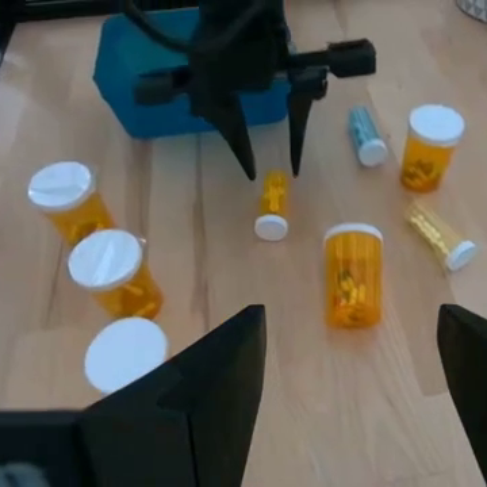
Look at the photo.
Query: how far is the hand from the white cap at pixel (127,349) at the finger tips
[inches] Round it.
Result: 7 in
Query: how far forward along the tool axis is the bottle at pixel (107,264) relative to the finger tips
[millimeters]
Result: 160 mm
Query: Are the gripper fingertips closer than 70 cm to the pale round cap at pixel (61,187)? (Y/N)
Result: Y
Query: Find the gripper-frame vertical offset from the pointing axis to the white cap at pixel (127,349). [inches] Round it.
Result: 3 in down
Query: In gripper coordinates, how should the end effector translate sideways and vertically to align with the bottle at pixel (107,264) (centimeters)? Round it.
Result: 14 cm left, 5 cm down
